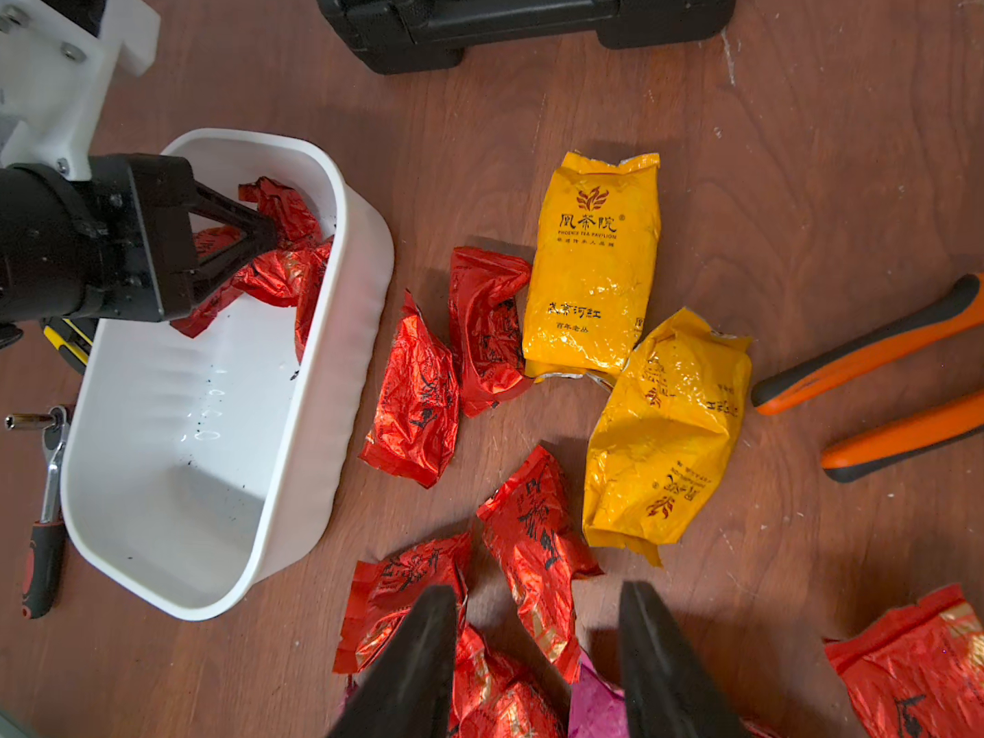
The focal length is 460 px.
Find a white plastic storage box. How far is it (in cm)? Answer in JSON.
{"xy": [212, 430], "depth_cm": 32.7}
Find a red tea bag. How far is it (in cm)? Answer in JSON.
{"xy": [537, 547], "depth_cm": 20.2}
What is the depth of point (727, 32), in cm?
25.2
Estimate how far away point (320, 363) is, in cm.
23.6
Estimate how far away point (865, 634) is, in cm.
17.6
